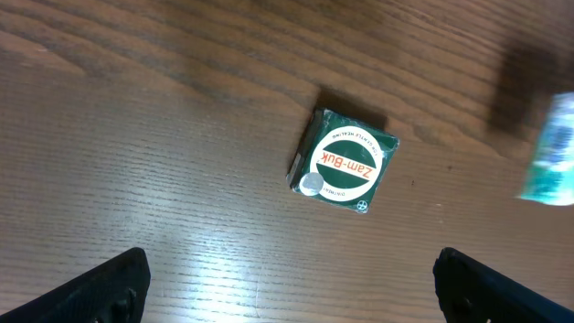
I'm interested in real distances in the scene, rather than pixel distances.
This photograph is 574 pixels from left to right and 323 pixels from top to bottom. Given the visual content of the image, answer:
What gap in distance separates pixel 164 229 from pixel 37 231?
3.20 inches

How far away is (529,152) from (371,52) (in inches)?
7.64

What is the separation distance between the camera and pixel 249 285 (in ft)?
0.81

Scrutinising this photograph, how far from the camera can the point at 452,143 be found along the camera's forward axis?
0.26 meters

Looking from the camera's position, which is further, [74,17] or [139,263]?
[74,17]

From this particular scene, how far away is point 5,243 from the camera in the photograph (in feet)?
0.65

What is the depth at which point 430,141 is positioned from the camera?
253mm

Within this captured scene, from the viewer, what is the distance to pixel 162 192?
0.21 metres

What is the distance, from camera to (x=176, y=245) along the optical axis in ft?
0.74

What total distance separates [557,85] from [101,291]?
14.56 inches

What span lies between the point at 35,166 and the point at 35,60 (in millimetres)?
67

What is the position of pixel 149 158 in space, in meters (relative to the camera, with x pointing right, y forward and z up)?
(-0.096, 0.206, 0.002)

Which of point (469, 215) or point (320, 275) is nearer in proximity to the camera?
point (320, 275)

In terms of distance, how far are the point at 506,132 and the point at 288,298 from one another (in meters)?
0.25

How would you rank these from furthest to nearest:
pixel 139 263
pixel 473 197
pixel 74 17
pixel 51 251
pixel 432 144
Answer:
pixel 473 197
pixel 432 144
pixel 51 251
pixel 74 17
pixel 139 263

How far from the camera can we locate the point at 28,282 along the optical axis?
0.681ft

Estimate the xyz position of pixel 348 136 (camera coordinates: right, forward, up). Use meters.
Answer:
(0.043, 0.207, 0.017)

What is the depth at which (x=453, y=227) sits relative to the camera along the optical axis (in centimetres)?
28.2

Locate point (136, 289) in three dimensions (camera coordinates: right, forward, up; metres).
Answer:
(-0.046, 0.091, -0.039)

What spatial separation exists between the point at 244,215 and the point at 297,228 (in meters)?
0.05

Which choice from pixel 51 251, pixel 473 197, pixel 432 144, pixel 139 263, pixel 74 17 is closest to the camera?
pixel 139 263

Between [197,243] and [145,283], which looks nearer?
[145,283]

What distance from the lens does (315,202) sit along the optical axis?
0.796 ft
